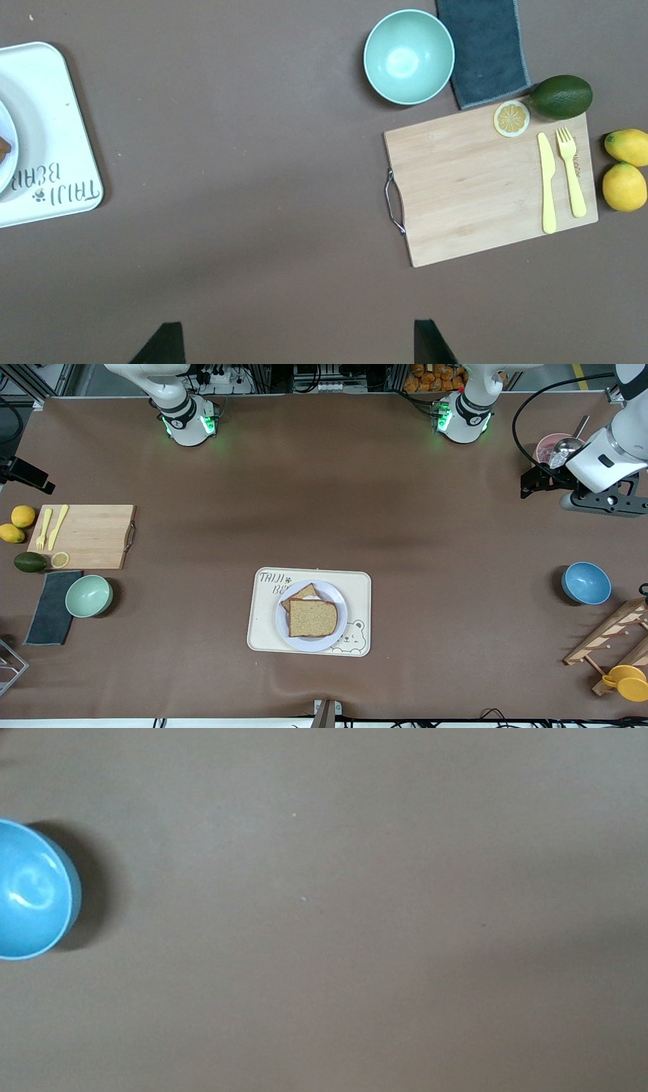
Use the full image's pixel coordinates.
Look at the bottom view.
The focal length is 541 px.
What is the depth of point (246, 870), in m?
0.56
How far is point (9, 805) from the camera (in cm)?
54.5
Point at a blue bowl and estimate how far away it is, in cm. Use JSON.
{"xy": [3, 888], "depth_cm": 54.7}
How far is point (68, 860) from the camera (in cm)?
52.8
